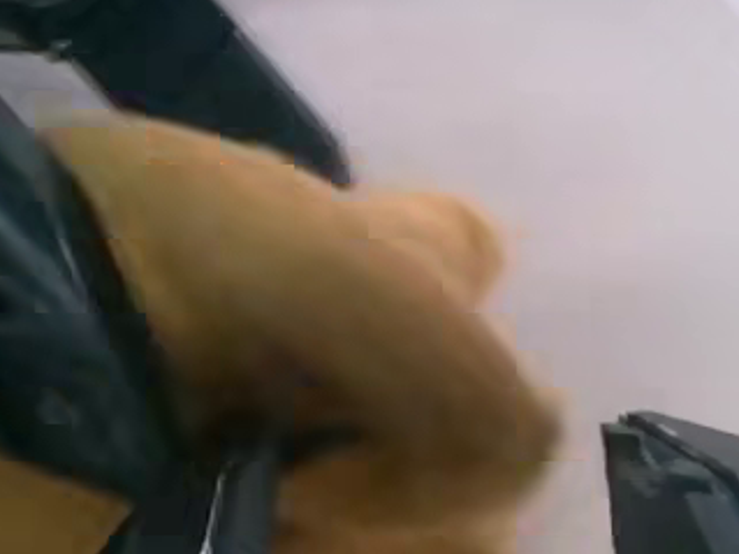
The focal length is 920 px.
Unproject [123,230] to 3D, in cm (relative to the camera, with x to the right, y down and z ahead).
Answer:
(-2.3, -0.4, 8.5)

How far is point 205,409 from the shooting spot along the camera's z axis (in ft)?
0.28

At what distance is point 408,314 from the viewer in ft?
0.28

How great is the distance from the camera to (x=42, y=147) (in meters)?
0.09

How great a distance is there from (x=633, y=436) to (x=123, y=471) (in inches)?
1.85

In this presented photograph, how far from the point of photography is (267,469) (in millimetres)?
83

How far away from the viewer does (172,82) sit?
15.6 cm

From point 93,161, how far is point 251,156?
0.049 ft

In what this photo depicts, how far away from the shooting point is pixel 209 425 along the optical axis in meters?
0.09

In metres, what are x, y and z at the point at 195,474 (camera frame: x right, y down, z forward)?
(-0.014, 0.016, 0.075)

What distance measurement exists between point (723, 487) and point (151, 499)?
47 mm

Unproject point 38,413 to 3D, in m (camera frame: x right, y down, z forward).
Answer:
(-0.031, 0.013, 0.085)

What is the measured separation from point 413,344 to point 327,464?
0.049 ft

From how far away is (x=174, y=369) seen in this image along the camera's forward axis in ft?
0.28

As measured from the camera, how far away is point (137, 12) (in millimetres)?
157

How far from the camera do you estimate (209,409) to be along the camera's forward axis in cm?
8.6
